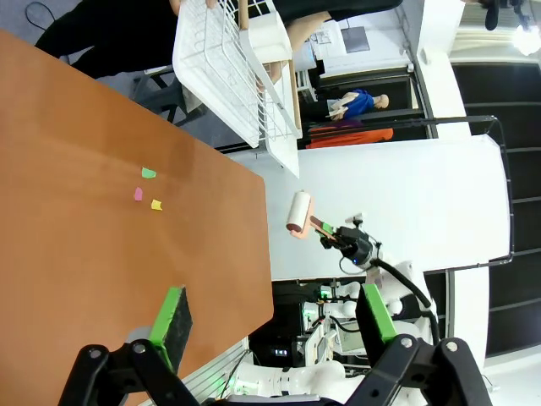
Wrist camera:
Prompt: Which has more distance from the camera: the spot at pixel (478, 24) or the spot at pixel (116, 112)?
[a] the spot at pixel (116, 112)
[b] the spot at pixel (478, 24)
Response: [b] the spot at pixel (478, 24)

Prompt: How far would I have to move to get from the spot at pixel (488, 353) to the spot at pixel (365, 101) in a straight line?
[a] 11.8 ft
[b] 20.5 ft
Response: [a] 11.8 ft

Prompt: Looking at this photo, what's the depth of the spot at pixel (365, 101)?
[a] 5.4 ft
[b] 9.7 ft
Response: [b] 9.7 ft

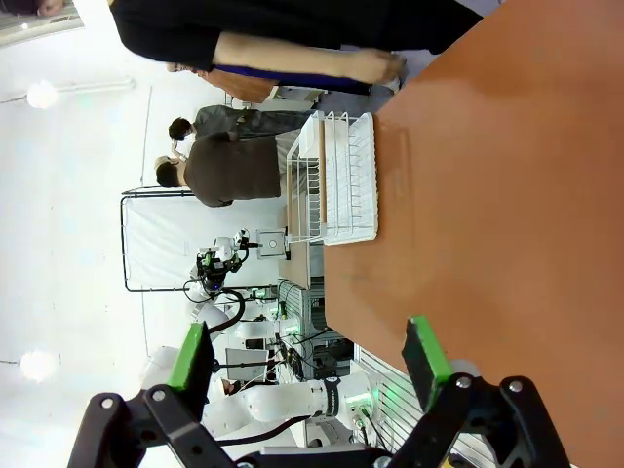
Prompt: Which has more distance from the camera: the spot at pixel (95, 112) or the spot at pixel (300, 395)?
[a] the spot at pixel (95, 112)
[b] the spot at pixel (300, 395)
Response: [a] the spot at pixel (95, 112)

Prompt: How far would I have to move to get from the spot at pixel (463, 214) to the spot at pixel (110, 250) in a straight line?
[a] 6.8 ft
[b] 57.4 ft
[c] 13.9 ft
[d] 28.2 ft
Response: [c] 13.9 ft

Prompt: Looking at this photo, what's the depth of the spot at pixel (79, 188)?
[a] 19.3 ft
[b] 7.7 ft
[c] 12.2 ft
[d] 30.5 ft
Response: [c] 12.2 ft

